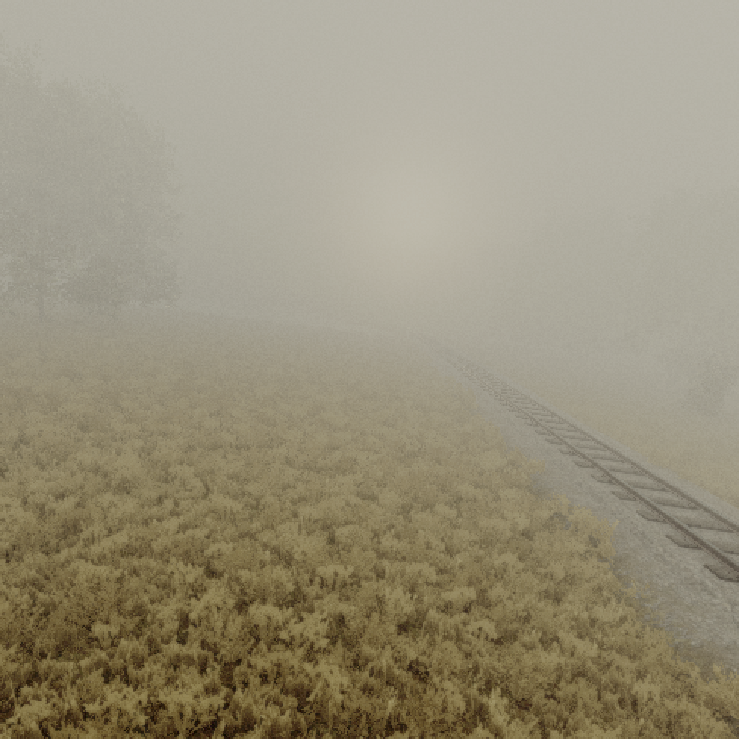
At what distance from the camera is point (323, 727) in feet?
17.4

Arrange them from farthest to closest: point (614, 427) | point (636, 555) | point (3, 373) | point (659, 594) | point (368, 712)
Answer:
point (614, 427) → point (3, 373) → point (636, 555) → point (659, 594) → point (368, 712)

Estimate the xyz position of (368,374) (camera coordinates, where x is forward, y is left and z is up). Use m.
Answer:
(28.90, 0.16, -0.40)

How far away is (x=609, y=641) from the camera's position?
7.50m

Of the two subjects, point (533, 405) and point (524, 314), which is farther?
point (524, 314)

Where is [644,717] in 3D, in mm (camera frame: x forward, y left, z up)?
(6399, -3595, -4597)

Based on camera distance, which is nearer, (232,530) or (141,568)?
(141,568)

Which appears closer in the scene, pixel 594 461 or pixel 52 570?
pixel 52 570

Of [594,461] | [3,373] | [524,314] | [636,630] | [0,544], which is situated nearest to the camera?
[0,544]

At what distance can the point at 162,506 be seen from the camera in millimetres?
9303

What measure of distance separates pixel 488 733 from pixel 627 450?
1625 centimetres

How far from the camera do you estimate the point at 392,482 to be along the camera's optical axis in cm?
1203

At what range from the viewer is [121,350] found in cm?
2546

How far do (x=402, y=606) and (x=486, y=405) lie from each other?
17.6 metres

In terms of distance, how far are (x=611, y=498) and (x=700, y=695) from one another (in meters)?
6.85

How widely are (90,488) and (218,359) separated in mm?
17398

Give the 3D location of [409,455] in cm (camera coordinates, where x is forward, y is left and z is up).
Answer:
(1565, -123, -281)

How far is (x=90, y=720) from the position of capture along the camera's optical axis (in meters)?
4.80

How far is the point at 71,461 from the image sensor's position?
34.3 ft

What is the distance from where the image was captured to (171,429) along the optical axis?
13.7m
